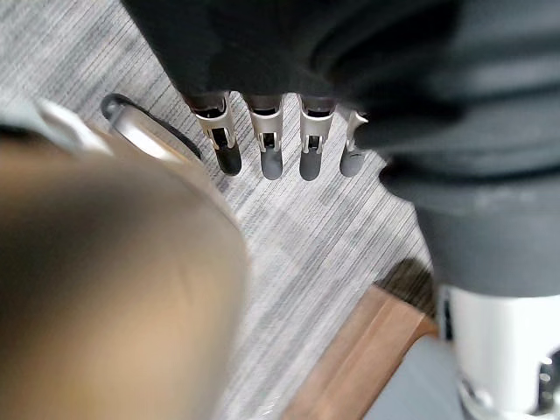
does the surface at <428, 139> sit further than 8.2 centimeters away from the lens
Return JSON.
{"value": false}
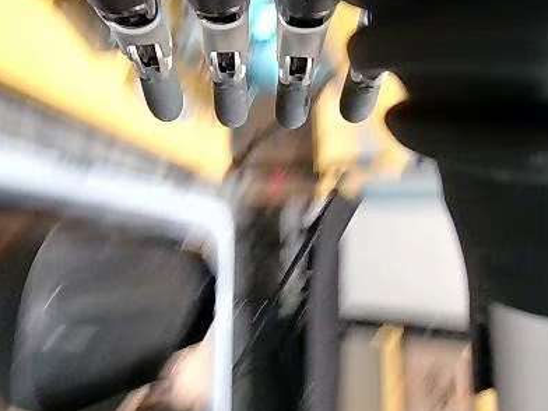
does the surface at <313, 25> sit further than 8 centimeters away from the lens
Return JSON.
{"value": true}
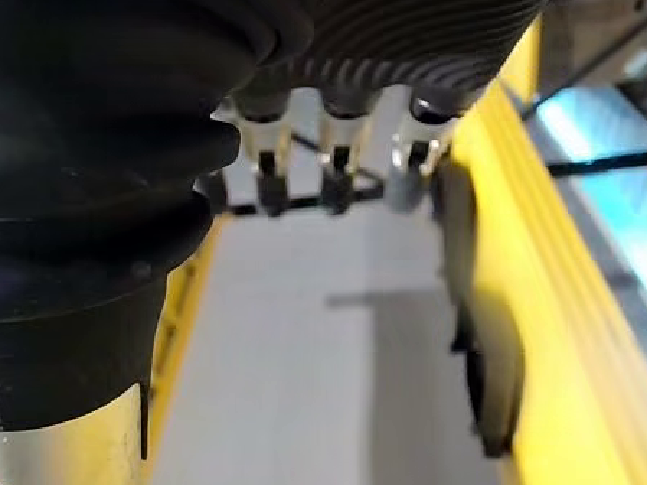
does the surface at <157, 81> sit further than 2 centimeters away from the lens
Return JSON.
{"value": true}
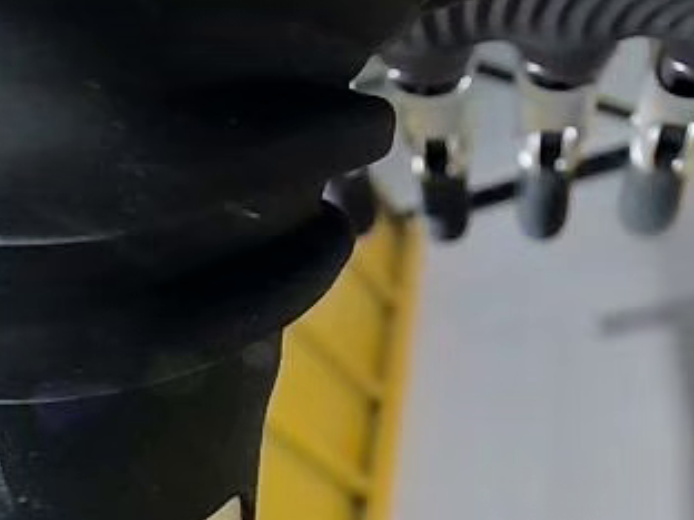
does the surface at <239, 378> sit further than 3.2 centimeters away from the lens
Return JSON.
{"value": true}
